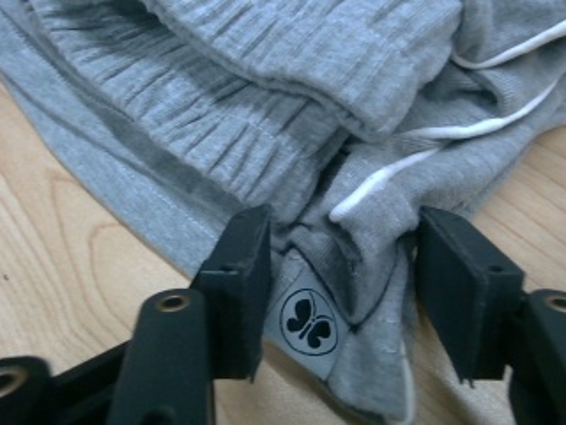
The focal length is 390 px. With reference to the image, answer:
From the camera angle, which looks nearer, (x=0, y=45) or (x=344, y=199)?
(x=344, y=199)

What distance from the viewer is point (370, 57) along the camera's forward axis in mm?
87

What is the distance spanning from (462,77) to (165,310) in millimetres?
93

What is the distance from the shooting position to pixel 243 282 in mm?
68

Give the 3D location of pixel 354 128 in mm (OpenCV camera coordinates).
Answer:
(17, -20, 91)

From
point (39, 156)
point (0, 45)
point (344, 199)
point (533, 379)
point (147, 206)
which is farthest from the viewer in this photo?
point (0, 45)

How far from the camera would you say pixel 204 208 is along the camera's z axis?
107 mm

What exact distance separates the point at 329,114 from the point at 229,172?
0.029m

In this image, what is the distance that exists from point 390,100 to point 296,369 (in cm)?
6.6

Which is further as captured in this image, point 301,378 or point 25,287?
point 25,287

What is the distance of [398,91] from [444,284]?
4.4 cm

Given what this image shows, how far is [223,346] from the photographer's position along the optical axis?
0.232 ft

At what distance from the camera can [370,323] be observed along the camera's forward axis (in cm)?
8.4

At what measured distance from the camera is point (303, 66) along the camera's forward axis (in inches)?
3.57

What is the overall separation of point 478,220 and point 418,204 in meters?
0.030

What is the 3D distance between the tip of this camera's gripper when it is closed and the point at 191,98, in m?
0.058

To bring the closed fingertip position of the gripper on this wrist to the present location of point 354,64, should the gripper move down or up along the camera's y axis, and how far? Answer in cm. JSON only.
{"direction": "up", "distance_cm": 4.1}

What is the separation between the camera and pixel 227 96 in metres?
0.108

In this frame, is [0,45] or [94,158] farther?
[0,45]

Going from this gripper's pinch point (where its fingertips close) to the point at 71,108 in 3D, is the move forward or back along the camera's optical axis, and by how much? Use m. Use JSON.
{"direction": "forward", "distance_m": 0.027}

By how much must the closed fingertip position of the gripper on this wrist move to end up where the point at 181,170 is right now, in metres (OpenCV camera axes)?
(-0.046, -0.018, 0.002)

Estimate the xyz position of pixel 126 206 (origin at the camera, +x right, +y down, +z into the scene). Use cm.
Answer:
(-4.6, -0.2, 11.7)

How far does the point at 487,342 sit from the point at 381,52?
2.58 inches

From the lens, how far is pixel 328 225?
3.63 inches

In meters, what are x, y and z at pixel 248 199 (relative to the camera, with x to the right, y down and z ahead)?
(-0.008, -0.003, 0.098)

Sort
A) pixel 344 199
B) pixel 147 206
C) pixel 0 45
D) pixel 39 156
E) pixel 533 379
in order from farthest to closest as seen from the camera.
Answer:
pixel 0 45
pixel 39 156
pixel 147 206
pixel 344 199
pixel 533 379

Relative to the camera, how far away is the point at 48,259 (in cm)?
12.3
